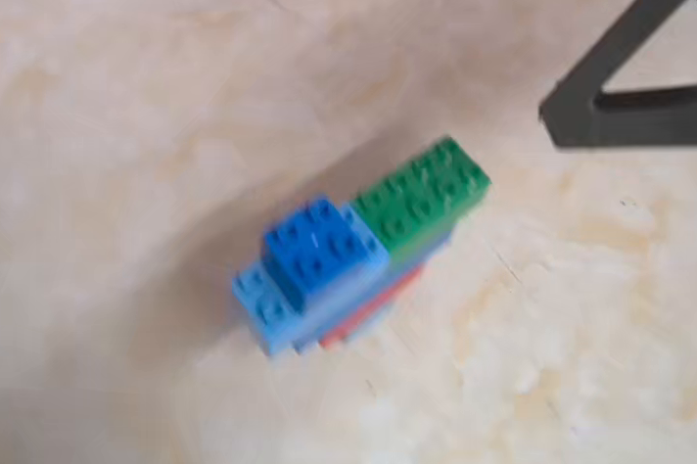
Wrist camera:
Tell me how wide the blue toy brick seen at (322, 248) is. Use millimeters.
About 42 millimeters.
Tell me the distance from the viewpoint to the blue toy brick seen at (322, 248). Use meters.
About 0.264 meters.
